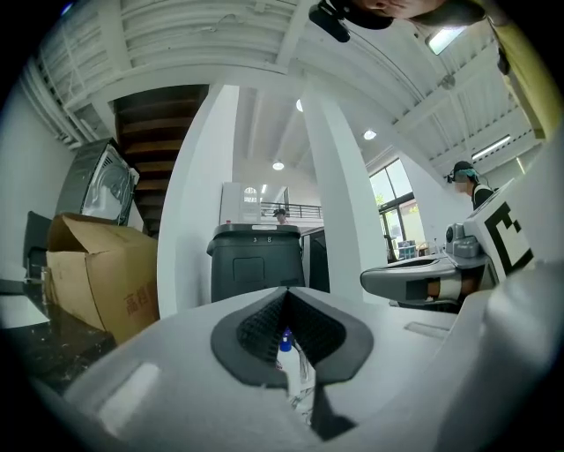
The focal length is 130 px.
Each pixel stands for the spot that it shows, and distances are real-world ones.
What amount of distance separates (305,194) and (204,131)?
605.1 centimetres

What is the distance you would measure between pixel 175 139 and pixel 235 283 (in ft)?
5.996

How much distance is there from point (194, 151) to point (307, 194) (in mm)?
6216

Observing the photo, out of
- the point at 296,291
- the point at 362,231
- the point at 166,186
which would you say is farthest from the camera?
the point at 166,186

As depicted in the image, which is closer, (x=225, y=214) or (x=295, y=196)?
(x=225, y=214)

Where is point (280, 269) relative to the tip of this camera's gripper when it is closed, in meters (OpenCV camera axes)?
(-0.022, 0.194, 0.590)

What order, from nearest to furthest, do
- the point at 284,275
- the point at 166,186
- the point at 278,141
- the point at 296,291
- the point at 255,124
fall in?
the point at 296,291
the point at 284,275
the point at 166,186
the point at 255,124
the point at 278,141

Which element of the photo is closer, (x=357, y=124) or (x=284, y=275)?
(x=284, y=275)

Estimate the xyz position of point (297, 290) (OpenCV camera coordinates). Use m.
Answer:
(0.011, 0.053, 0.099)

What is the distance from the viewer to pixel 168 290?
430 mm

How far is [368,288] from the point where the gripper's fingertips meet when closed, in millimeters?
99

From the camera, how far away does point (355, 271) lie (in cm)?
51.5

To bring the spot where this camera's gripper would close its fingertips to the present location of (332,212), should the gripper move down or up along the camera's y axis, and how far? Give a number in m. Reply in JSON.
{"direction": "up", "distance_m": 0.117}

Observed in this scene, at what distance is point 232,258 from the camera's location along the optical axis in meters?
0.633

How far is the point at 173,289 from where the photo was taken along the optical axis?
43.9 centimetres

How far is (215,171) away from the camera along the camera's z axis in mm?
1195

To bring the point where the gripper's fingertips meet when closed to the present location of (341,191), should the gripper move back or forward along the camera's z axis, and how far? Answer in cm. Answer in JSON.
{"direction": "forward", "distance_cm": 50.4}

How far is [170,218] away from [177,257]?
0.588 ft

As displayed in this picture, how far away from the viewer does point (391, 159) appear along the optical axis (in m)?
4.411

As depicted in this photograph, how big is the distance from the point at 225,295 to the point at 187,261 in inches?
10.47

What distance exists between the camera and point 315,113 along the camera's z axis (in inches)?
31.58

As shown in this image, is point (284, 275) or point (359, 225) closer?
point (359, 225)

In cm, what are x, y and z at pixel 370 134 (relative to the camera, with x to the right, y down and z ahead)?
(266.2, -273.5, 318.6)

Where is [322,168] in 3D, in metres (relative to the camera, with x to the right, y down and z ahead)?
(0.241, -0.349, 0.777)

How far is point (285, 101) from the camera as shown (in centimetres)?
329.7

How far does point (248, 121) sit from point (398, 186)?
6326mm

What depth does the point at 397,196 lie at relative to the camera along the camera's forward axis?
4424 millimetres
